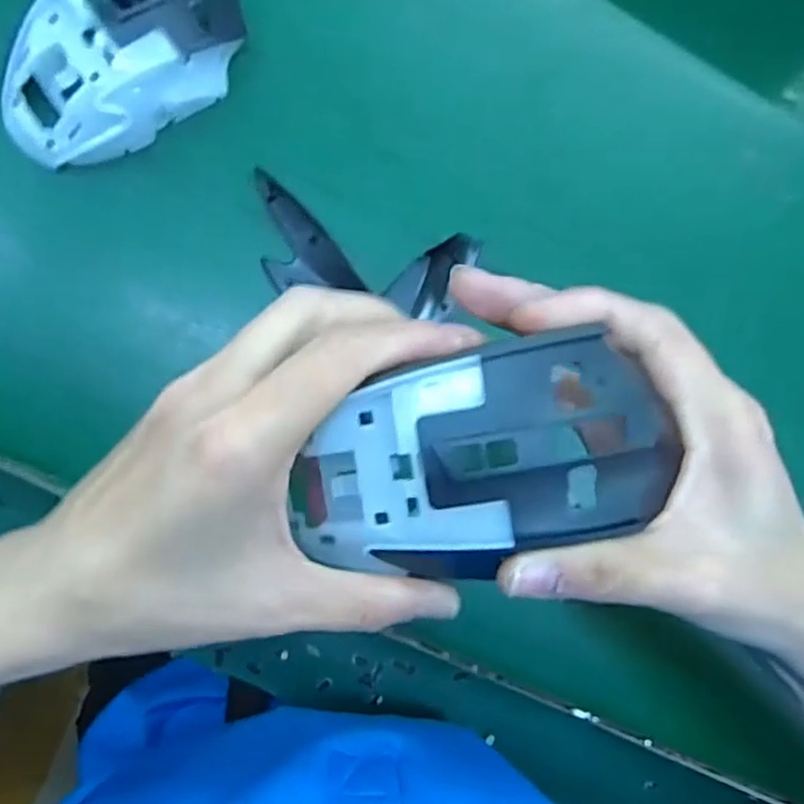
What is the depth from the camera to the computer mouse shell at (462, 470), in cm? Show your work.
Opposite edges: (289, 525), (672, 415)
Real span across the view ≈ 11.6 cm
Span in pixels = √((672 − 289)² + (525 − 415)²) = 398 px
Focal length ≈ 710 px
Distance = focal length × real span ÷ span in pixels = 710 × 11.6 ÷ 398 = 20.7 cm
